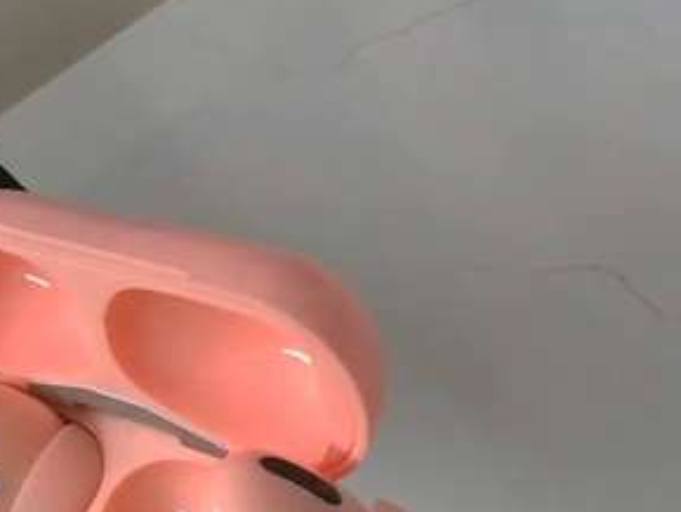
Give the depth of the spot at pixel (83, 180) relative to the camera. I'd say 55.8 cm.
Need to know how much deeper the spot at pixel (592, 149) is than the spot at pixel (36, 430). 31.4 cm, approximately.
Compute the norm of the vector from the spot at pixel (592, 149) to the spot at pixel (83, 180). I'd say 29.9 cm.
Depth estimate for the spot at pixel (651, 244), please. Estimated at 36.7 cm.
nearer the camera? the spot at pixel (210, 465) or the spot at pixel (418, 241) The spot at pixel (210, 465) is nearer.
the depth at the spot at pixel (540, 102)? Approximately 44.6 cm.
